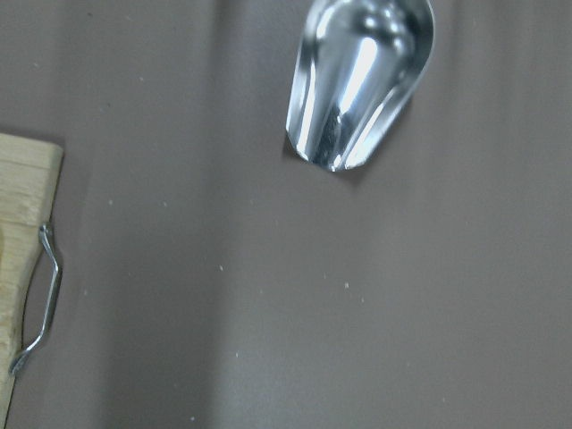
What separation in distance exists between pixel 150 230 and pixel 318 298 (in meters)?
0.147

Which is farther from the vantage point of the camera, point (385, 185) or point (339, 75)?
point (385, 185)

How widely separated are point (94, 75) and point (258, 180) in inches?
6.30

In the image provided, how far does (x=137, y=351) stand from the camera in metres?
0.330

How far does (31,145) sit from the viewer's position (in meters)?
0.318

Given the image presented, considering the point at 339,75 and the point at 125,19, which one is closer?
the point at 339,75

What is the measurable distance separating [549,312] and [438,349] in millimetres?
100

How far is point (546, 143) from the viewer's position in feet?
1.158

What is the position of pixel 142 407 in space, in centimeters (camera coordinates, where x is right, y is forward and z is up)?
(-11.5, 32.8, -15.5)

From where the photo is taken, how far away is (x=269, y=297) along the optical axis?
33.7cm

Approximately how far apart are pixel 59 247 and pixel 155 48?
0.180 m

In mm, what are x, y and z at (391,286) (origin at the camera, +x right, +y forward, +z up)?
(86, 341, -61)

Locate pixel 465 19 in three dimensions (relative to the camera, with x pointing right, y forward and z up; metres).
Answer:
(0.153, 0.354, 0.167)

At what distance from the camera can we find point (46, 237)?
32.2 centimetres

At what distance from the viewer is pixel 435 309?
1.122 feet

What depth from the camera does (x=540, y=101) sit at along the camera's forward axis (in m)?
0.354

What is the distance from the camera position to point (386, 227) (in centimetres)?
34.4

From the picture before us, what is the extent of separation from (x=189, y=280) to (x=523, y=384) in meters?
0.289

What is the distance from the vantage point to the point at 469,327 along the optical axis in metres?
0.343

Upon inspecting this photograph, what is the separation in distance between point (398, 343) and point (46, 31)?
386 millimetres
